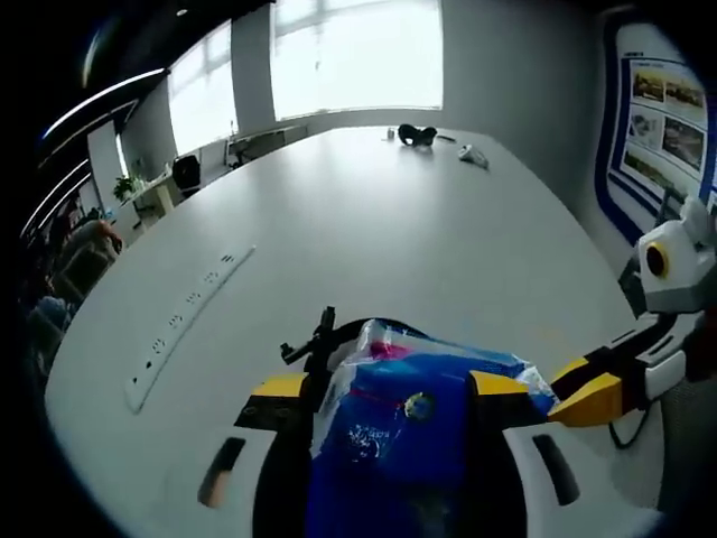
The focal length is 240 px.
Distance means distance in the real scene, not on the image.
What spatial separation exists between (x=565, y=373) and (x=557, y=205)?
47.6cm

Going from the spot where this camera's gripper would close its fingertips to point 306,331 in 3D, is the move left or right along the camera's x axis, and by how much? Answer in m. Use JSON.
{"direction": "left", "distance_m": 0.068}

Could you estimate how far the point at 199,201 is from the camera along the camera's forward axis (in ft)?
1.826

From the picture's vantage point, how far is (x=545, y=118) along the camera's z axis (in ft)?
4.499

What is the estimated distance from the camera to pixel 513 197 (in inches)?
17.29

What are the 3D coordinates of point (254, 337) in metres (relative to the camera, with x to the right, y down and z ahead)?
(-0.124, 0.061, 0.204)

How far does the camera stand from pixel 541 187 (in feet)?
1.682

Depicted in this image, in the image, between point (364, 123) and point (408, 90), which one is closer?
point (408, 90)

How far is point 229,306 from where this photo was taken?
235 millimetres

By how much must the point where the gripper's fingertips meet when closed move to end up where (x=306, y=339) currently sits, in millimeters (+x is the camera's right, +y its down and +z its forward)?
(-66, 7, 81)

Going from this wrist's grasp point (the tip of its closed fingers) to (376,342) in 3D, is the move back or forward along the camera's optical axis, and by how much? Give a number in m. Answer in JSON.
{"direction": "forward", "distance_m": 0.038}

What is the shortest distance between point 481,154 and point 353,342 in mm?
676

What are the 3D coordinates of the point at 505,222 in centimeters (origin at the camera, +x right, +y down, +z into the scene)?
(21.1, -9.1, 35.5)

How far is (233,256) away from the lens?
311 mm

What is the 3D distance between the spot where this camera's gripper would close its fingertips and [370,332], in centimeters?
4.3

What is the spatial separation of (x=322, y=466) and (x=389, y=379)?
6.8cm

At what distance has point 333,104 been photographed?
6.183 ft

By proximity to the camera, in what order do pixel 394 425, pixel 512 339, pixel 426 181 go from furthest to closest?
pixel 426 181 > pixel 512 339 > pixel 394 425

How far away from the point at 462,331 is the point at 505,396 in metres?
0.128

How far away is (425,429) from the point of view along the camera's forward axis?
0.364 feet

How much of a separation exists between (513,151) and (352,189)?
2.009 meters

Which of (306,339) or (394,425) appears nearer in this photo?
(394,425)

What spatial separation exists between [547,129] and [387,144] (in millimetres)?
1758

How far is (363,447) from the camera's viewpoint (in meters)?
0.104

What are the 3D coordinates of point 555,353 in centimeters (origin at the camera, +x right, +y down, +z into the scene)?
(16.6, 7.4, 17.3)

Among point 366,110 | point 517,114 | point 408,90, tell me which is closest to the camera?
point 517,114

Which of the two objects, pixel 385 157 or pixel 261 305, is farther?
pixel 385 157
